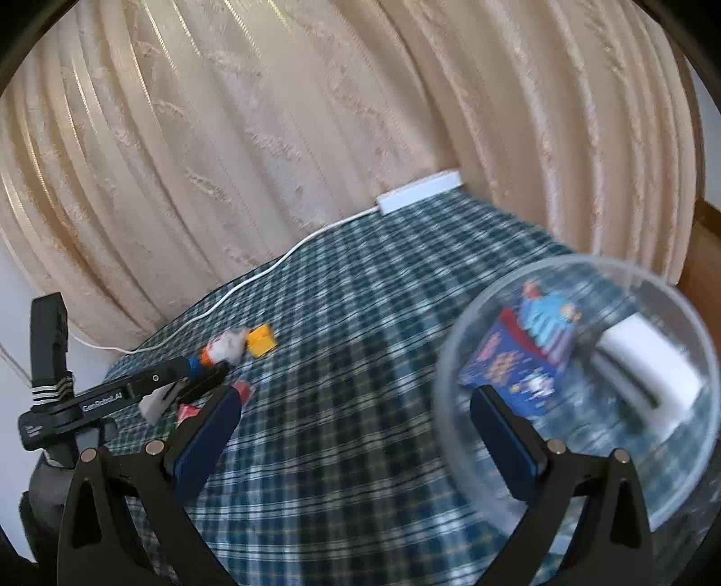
- Depth estimate for the spot at (404, 440), please. Measure in centimetres. A rough figure will do.
- 18 cm
- closer to camera: the spot at (436, 295) or the spot at (165, 390)?
- The spot at (436, 295)
- Measure the straight-line distance from the spot at (165, 390) to the spot at (436, 295). Measure in centimetres. A rough figure will do.
- 41 cm
- How far are the spot at (212, 105) and the spot at (481, 236) from each other (centimetres)? A rough figure will do.
- 50 cm
- Which is closest to the camera between the spot at (481, 236) and the spot at (521, 261)?
- The spot at (521, 261)
- For the spot at (560, 386) and the spot at (212, 105), which is farther from the camera?
- The spot at (212, 105)
- For the log: distance between the spot at (404, 440) and the spot at (560, 386) (centimetres)? A rough figure will do.
- 12 cm
